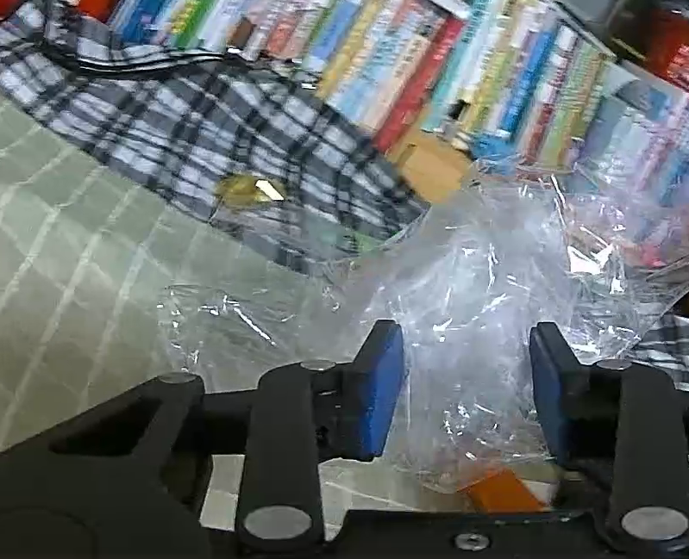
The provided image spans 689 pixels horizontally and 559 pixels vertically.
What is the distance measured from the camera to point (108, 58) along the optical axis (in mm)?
606

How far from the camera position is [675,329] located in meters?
0.783

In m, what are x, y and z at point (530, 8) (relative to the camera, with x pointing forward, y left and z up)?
(0.719, -0.222, 0.331)

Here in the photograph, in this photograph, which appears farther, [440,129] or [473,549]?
[440,129]

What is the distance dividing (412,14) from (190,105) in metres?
0.271

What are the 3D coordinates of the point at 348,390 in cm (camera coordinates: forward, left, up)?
(11.2, 0.0, -1.9)

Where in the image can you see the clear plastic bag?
(492, 292)

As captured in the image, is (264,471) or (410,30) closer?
(264,471)

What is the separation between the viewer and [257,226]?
0.538 meters

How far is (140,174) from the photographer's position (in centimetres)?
50.1

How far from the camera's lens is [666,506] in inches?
2.41

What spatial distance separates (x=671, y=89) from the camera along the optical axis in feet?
2.473

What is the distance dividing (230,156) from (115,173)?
0.539ft

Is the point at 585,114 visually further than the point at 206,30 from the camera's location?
Yes

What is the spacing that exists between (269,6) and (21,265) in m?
0.451

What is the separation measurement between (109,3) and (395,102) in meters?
0.347

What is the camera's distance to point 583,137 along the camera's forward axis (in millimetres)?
811

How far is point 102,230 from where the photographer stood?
40.0 centimetres
